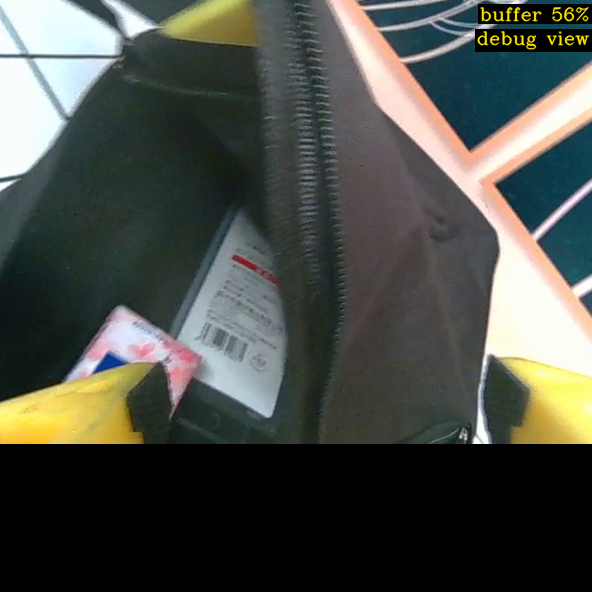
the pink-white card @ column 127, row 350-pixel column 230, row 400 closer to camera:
The pink-white card @ column 127, row 350
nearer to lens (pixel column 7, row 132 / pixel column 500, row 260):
Pixel column 7, row 132
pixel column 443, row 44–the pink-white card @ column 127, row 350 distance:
45 centimetres
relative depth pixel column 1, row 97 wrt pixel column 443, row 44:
-18 centimetres
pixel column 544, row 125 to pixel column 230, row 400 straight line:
40 centimetres
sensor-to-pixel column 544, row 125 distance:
47 centimetres
